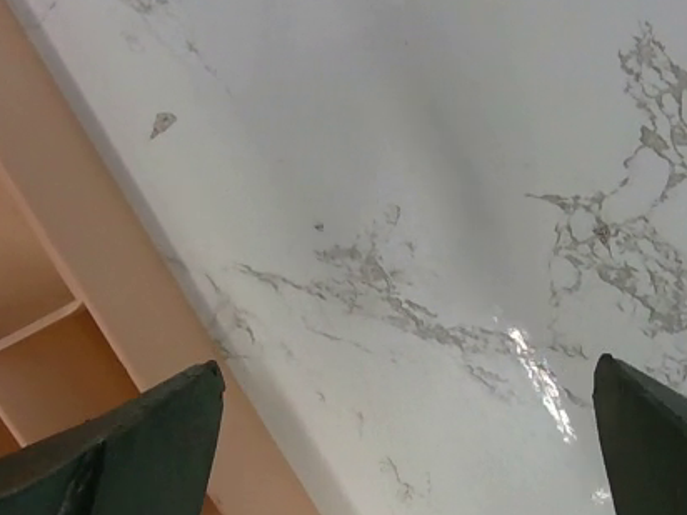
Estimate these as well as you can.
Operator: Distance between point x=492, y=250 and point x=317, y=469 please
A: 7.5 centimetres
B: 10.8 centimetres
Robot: B: 10.8 centimetres
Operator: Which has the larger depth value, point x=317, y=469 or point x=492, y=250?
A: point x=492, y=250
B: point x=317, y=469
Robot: B: point x=317, y=469
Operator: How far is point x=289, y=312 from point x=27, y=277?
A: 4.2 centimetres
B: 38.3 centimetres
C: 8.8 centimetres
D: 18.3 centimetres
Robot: C: 8.8 centimetres
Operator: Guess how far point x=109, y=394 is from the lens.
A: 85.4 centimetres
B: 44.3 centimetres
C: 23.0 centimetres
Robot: C: 23.0 centimetres
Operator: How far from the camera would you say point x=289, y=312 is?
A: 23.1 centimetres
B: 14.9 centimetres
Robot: A: 23.1 centimetres
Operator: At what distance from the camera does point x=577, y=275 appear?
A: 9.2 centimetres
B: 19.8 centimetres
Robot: B: 19.8 centimetres
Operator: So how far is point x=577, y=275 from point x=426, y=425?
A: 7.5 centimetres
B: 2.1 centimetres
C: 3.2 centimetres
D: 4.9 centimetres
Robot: A: 7.5 centimetres
